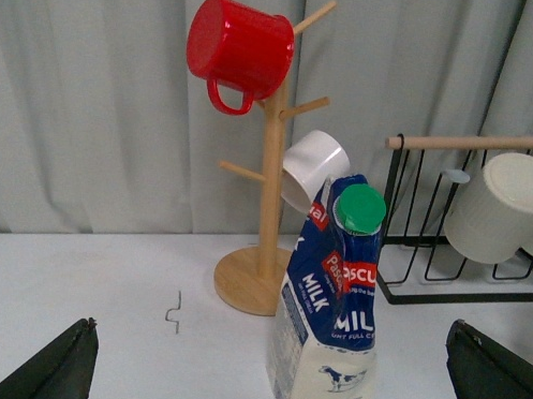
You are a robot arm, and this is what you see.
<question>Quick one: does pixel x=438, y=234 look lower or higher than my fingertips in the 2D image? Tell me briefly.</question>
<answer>In the 2D image, pixel x=438, y=234 appears higher than the fingertips.</answer>
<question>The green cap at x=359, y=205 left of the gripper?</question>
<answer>no</answer>
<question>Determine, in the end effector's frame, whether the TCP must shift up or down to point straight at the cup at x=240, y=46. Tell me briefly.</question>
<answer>Shift up.</answer>
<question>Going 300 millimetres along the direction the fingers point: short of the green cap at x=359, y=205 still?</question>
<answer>no</answer>
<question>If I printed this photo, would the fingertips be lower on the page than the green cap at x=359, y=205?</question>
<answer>Yes.</answer>
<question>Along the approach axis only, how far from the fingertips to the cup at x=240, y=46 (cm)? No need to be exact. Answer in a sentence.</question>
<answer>Measured along the approach axis, the fingertips are short of the cup at x=240, y=46 by 28 centimetres.</answer>
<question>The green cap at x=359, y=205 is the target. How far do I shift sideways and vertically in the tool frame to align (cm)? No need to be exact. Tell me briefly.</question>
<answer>The gripper should go 7 centimetres right and 5 centimetres down.</answer>
